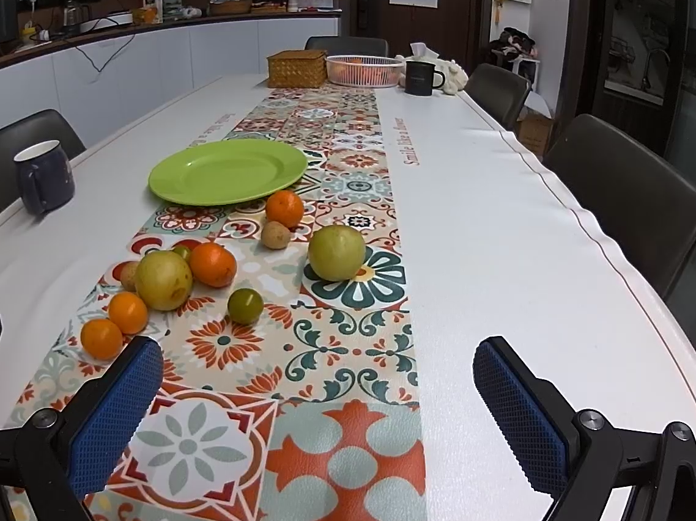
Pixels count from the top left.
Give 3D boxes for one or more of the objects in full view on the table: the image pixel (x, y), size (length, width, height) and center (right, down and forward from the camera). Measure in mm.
- green lime: [244, 305], [24, 19, 25], [-77, 40, 281] mm

